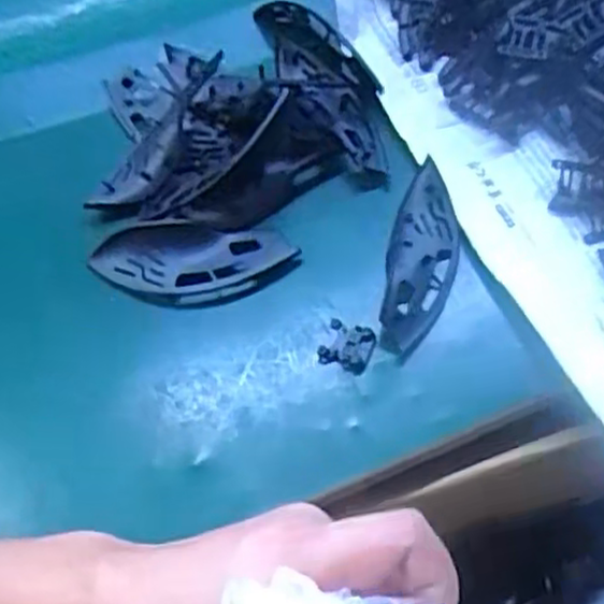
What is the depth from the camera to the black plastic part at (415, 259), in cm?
40.9
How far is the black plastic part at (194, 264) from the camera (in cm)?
40.2
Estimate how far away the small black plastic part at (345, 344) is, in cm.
39.3
